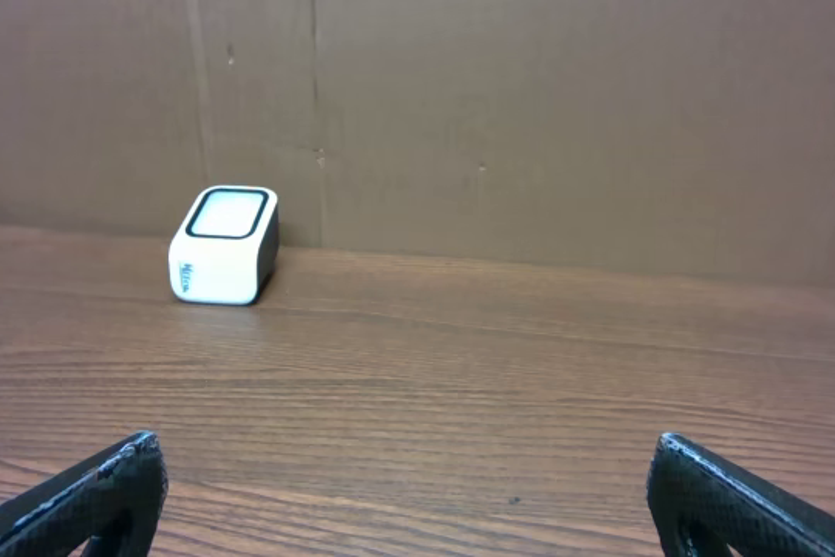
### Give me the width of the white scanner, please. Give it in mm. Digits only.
103

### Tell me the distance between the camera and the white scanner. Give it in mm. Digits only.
491

